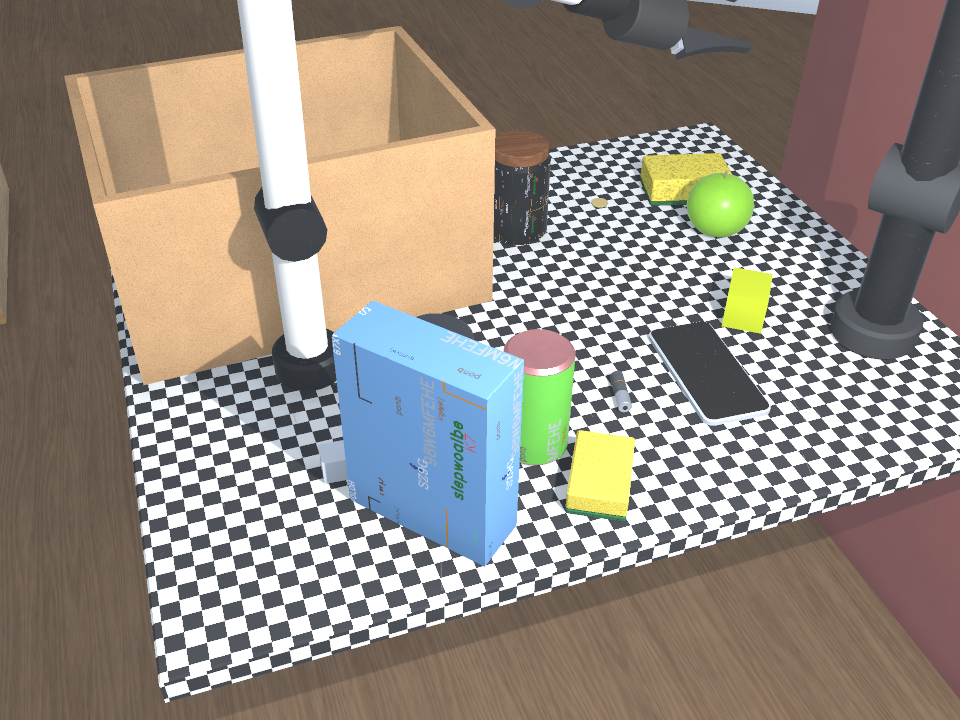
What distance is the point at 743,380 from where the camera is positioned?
3.445ft

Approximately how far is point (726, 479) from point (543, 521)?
185mm

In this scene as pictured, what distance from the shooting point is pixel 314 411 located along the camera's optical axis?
1.021 m

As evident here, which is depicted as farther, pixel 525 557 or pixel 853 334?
pixel 853 334

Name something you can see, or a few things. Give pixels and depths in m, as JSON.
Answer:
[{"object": "phone", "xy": [709, 373], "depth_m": 1.059}, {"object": "jar", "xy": [521, 187], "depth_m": 1.201}]

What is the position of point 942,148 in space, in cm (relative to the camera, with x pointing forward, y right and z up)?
(94.3, 43.8, 20.0)

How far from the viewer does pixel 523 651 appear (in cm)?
155.9

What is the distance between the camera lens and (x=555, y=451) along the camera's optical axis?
3.133 feet

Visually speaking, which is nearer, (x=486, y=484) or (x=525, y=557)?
(x=486, y=484)

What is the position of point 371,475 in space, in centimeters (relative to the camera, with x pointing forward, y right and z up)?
(88.5, -9.6, -10.3)

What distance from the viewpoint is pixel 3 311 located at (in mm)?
2184

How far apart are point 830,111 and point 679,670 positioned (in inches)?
34.70

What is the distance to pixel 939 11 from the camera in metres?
1.256

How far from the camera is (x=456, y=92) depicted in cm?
109.5

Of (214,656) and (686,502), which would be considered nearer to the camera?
(214,656)

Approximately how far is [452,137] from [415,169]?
5.0cm

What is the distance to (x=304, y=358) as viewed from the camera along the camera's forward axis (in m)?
1.032

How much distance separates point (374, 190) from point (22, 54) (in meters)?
2.819
